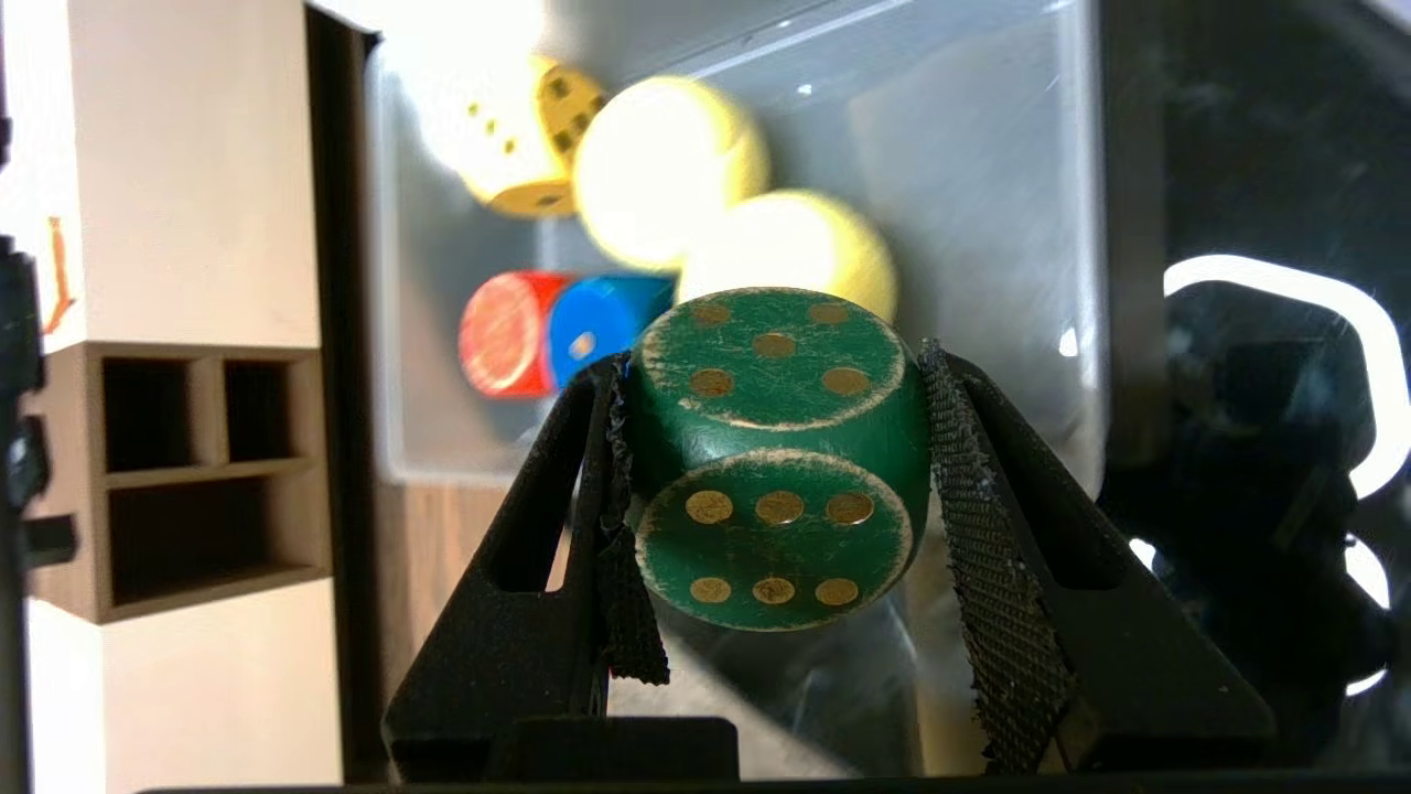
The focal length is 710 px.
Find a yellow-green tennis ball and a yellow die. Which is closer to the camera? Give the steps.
Yellow-green tennis ball: at (674, 156), depth ~ 22.4 cm
Yellow die: at (536, 103), depth ~ 26.3 cm
Comparison: 22.4 < 26.3
Closer to the camera: yellow-green tennis ball
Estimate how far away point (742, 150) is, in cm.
23.2
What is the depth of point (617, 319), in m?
0.238
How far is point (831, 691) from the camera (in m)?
0.249
